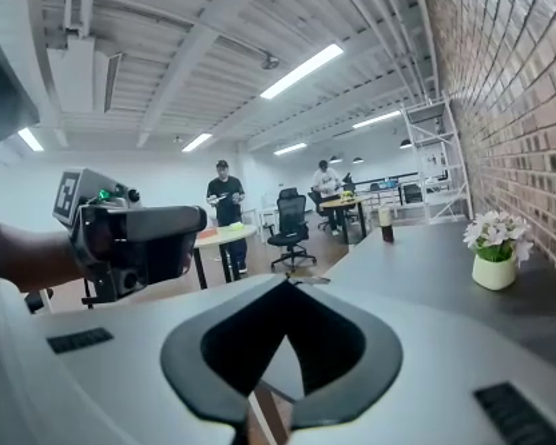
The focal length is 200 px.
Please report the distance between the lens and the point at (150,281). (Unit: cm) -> 23.0
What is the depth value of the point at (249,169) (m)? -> 5.430
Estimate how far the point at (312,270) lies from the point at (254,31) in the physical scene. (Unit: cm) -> 312.3
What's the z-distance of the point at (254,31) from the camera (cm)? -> 163.1
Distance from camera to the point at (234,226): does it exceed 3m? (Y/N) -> N
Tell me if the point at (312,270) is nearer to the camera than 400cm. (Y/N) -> Y
